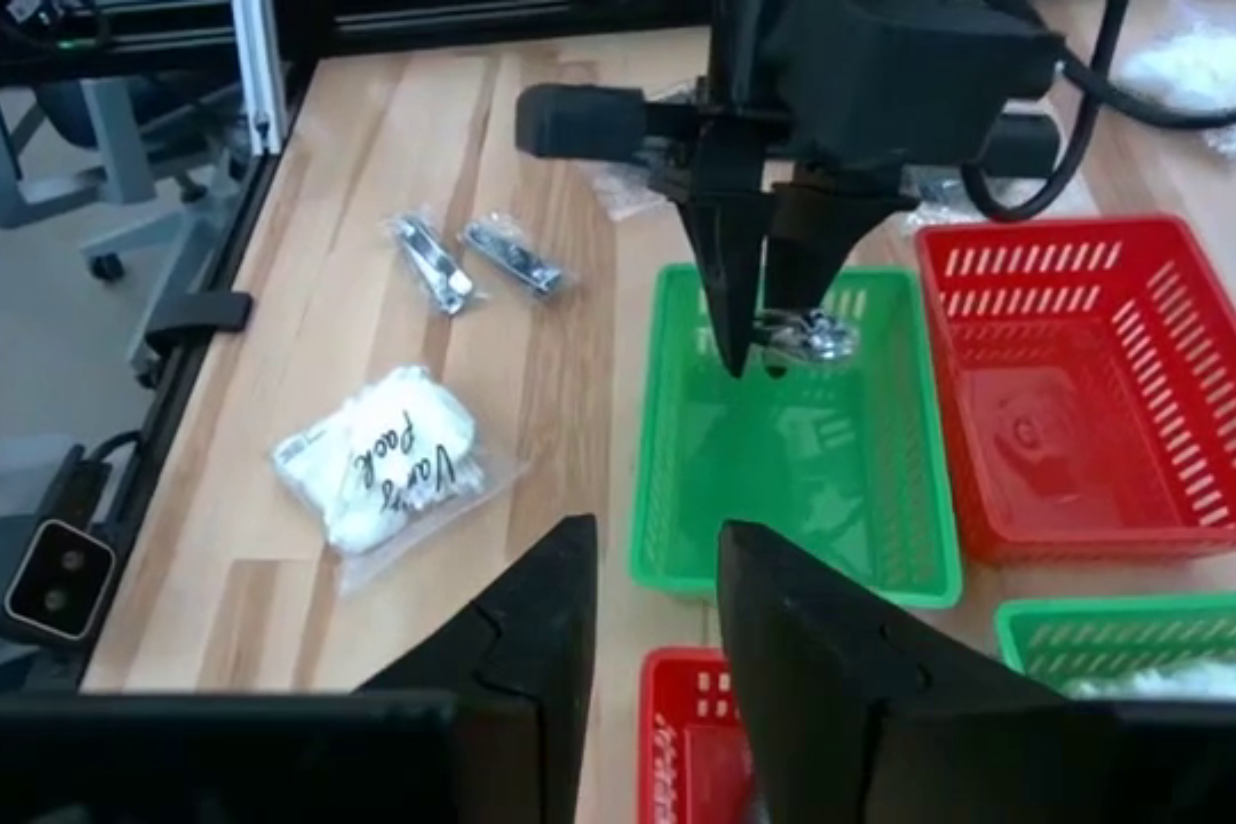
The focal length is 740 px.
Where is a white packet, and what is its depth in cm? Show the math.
Pixel: (385, 458)
Edge pixels: (321, 514), (469, 415)
Size in the image = √((469 − 321)² + (514 − 415)²) = 178 px
Real size ≈ 8.1 cm
Distance = focal length × real size ÷ size in the image = 740 × 8.1 ÷ 178 = 33.7 cm
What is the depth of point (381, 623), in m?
0.326
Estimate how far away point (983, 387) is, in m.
0.352
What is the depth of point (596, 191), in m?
0.453
